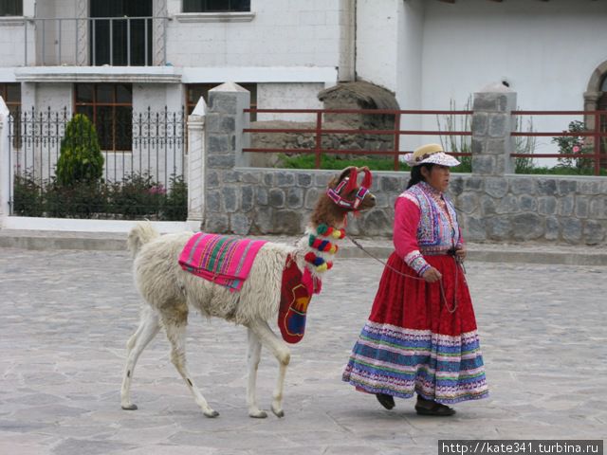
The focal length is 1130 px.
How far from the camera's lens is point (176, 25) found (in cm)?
2464

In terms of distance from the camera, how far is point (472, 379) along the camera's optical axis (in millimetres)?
6590

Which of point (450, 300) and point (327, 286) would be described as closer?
point (450, 300)

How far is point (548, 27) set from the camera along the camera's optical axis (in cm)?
2350

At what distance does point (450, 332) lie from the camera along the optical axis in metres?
6.59

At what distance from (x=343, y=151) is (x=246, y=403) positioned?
985cm

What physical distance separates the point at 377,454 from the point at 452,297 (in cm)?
129

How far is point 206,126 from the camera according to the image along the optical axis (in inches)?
677

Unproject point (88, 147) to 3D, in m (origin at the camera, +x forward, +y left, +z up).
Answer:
(19.30, 3.68, 1.37)

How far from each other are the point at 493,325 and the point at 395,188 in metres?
6.39

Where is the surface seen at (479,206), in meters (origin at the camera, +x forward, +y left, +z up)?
(16.17, -2.52, 0.31)

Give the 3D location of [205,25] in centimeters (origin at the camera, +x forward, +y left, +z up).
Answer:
(2444, 213, 439)

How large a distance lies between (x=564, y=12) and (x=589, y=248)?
30.2 ft

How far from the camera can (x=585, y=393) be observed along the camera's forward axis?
7301 mm

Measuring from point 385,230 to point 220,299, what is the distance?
9.99m

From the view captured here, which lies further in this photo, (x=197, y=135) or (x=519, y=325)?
(x=197, y=135)

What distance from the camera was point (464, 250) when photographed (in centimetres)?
680

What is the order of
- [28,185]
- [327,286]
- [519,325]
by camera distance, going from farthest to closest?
[28,185]
[327,286]
[519,325]

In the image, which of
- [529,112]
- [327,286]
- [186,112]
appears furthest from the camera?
[186,112]

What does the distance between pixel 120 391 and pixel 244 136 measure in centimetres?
1070

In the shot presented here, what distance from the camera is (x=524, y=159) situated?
57.6 feet

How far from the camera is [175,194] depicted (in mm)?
17906

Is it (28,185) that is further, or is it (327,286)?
(28,185)
